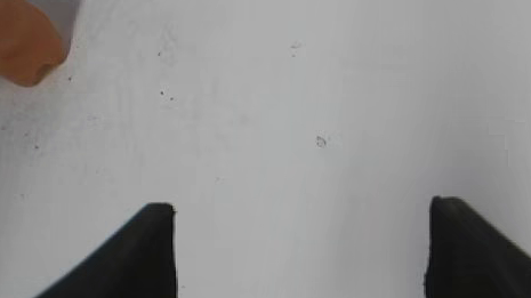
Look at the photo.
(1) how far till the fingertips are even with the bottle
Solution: Close to 31.7 cm.
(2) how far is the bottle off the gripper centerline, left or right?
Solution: 20.5 cm left, roughly.
